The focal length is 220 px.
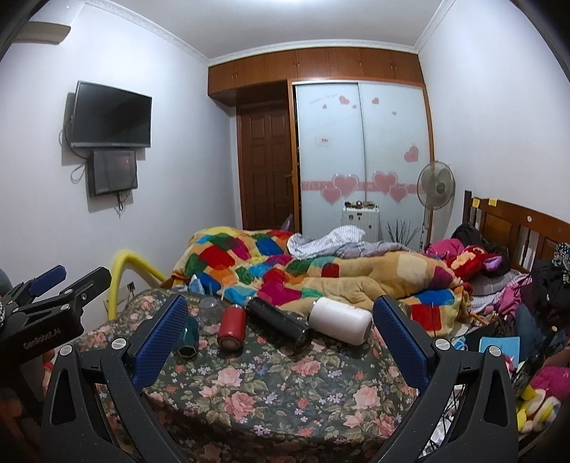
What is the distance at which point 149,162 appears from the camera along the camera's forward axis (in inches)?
60.04

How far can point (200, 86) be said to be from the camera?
204.9 centimetres

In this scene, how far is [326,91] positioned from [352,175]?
0.98 meters

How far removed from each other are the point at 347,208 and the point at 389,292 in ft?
4.56

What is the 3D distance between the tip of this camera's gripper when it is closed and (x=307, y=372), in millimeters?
353

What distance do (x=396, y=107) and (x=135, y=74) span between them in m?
2.51

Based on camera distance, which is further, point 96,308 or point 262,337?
point 96,308

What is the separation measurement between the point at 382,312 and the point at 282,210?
2984 mm

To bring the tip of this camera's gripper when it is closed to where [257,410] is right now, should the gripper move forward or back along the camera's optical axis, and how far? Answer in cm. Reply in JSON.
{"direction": "forward", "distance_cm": 17.0}

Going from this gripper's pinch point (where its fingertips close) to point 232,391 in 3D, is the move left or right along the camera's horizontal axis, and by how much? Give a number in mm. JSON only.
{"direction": "left", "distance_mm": 90}

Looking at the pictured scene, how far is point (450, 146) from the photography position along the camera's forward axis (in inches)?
56.81

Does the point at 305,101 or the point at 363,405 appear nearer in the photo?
the point at 363,405

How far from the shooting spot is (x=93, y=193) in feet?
3.21

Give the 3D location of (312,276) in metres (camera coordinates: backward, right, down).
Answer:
(-0.971, 0.154, 0.185)

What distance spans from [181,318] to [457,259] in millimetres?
1230

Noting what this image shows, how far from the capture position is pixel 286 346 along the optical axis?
461 millimetres

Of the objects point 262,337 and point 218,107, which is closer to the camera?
point 262,337

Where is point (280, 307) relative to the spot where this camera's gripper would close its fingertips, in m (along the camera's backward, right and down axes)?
(-0.602, 0.008, 0.210)

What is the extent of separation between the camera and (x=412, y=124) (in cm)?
182.5

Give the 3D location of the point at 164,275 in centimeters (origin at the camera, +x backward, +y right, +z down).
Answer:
(-175.4, -100.6, 35.0)

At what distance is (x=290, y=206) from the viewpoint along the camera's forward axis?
9.877ft

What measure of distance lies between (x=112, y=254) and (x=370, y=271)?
1.55 metres

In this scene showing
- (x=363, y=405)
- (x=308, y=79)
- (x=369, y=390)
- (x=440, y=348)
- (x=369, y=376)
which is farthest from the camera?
(x=308, y=79)

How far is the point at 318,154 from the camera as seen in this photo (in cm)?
219.9

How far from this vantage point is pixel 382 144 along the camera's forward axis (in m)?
1.98

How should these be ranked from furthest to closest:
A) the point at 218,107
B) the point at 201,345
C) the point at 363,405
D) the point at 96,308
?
the point at 218,107
the point at 96,308
the point at 201,345
the point at 363,405

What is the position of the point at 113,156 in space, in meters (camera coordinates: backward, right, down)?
(-1.081, -1.084, -0.523)
